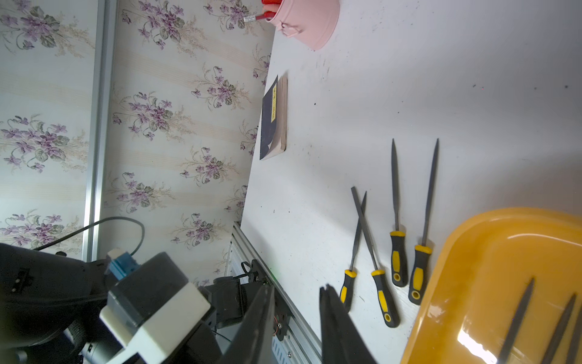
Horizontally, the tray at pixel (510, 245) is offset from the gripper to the right.
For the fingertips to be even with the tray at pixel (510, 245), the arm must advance 76 mm.
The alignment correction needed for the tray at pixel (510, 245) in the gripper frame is 191 mm right and 40 mm down.
